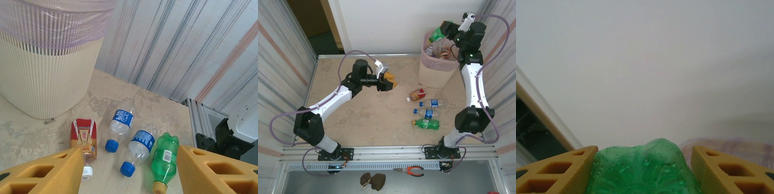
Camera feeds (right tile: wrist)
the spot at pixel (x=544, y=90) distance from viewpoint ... 0.615 metres.
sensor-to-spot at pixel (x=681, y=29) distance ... 0.354 metres.
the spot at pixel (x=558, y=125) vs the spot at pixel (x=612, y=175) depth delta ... 0.648 metres.
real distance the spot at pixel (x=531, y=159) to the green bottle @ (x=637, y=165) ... 0.980 metres.
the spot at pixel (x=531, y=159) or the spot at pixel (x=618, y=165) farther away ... The spot at pixel (x=531, y=159).
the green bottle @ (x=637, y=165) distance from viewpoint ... 0.075 metres.
